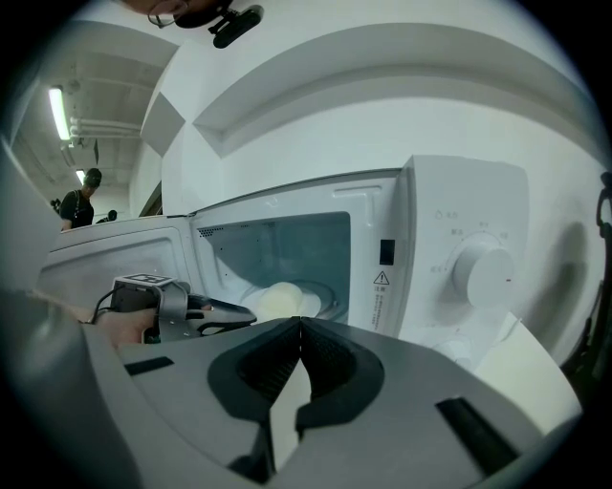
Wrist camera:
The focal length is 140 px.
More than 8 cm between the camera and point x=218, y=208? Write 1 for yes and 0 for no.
1
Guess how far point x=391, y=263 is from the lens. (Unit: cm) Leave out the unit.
11
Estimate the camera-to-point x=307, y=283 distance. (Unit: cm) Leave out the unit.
37
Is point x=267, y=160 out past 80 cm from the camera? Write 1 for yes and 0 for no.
0
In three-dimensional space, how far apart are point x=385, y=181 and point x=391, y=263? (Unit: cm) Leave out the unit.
7
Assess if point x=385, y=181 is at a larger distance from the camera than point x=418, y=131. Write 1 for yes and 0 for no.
0
